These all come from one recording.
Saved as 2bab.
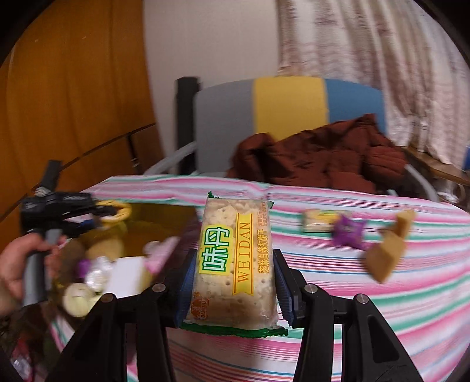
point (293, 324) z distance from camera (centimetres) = 6.5
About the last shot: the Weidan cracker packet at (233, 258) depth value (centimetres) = 10.3
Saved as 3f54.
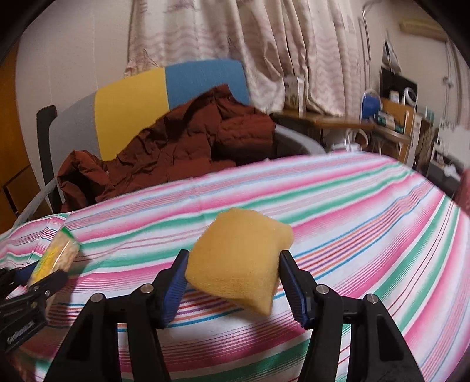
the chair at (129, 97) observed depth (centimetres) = 62.0
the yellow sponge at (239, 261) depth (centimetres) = 9.6
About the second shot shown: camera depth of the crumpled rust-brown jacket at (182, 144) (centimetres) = 70.3
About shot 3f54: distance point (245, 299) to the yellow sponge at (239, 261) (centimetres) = 2.1
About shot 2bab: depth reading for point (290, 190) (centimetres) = 43.0
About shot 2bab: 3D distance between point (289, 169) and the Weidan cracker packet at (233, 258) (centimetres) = 49.4
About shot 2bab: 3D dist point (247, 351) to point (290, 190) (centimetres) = 36.5
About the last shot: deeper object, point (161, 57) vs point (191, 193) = point (161, 57)
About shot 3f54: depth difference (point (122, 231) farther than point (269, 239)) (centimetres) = 10.6
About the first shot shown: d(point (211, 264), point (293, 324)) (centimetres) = 5.7
